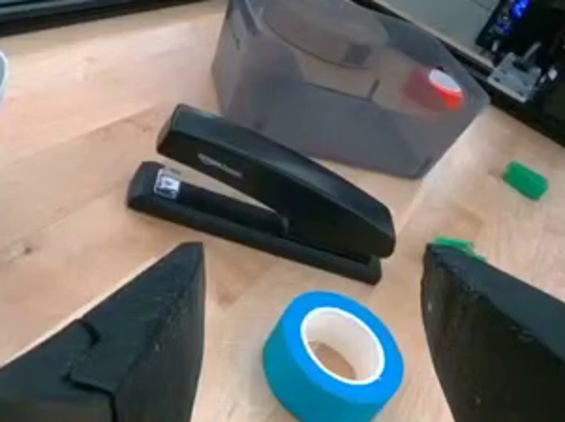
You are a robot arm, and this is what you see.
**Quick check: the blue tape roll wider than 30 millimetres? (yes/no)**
yes

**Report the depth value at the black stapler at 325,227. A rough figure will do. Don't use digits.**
three hundred forty-five millimetres

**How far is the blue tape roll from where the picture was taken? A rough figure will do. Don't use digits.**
two hundred fifty-seven millimetres

